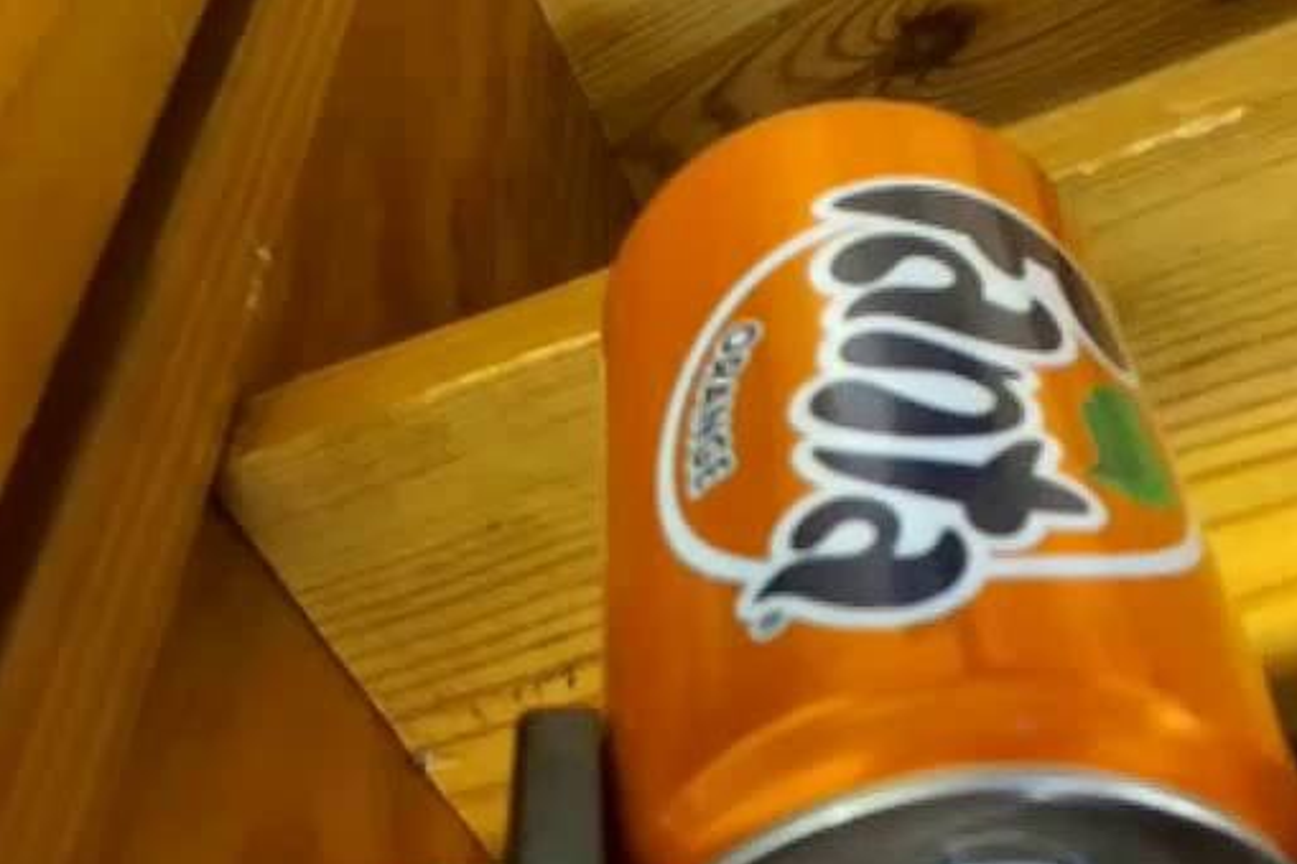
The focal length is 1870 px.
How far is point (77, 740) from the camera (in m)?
0.228
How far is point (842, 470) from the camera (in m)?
0.159
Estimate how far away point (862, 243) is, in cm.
18.1
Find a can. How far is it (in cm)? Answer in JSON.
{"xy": [959, 783], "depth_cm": 13.4}
